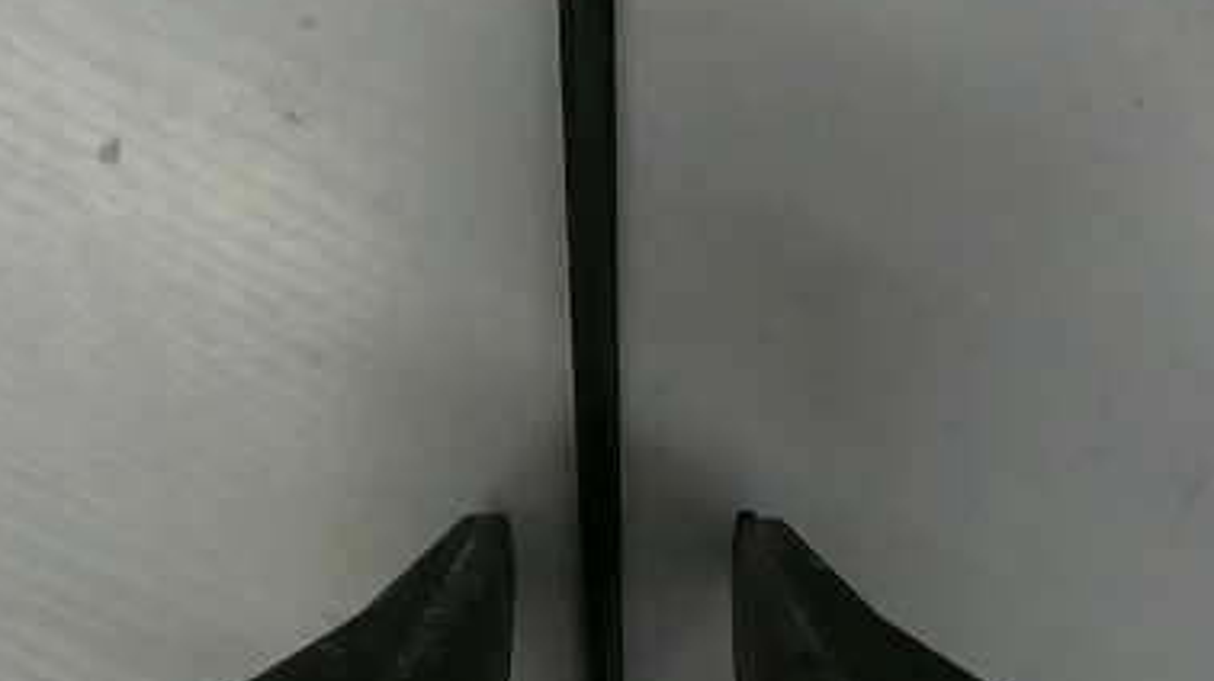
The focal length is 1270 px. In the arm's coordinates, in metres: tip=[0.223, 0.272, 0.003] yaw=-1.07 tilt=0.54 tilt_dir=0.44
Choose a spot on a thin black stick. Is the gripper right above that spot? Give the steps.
Thin black stick: pixel (586, 81)
Spot straight below the gripper: (618, 541)
Offset right in the picture ≈ -0.003 m
Offset up in the picture ≈ 0.053 m
Picture right, in the arm's axes = (cos(yaw), sin(yaw)) = (cos(-1.07), sin(-1.07)) = (0.480, -0.877)
Picture up, in the arm's axes = (-sin(yaw), cos(yaw)) = (0.877, 0.480)
Move = offset right × picture right + offset up × picture up = -0.003 × (0.480, -0.877) + 0.053 × (0.877, 0.480) = (0.045, 0.028) m
New position = tip + move = (0.223, 0.272) + (0.045, 0.028) = (0.268, 0.300) m
Distance to move = √(0.045² + 0.028²) = 0.053 m
Lined up (within 0.02 m)? 0.053 ≥ 0.02, so no
